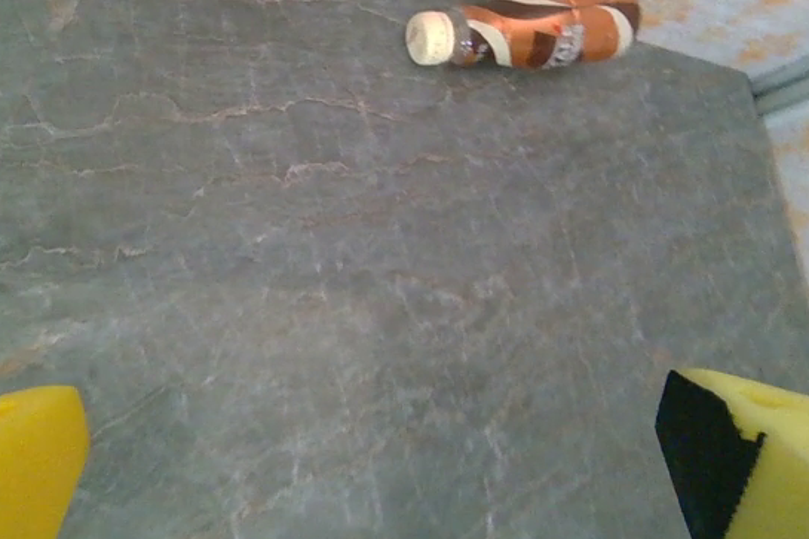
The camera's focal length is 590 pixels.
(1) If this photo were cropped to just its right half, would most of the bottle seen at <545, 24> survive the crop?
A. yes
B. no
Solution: A.
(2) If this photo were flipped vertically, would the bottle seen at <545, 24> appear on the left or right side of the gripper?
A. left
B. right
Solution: B.
